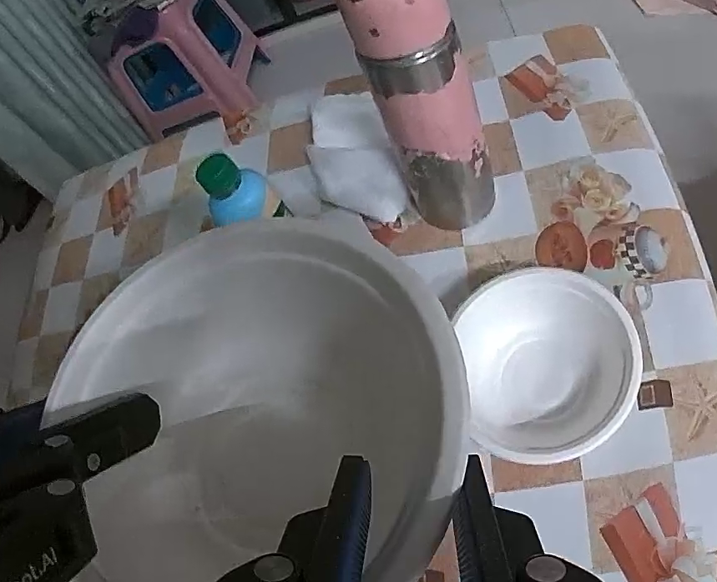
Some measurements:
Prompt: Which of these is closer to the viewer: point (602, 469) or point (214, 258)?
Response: point (214, 258)

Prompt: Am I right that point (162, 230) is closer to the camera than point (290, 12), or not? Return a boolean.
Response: true

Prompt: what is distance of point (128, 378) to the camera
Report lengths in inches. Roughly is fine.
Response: 6 inches

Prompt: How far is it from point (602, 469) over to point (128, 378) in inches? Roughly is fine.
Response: 11 inches

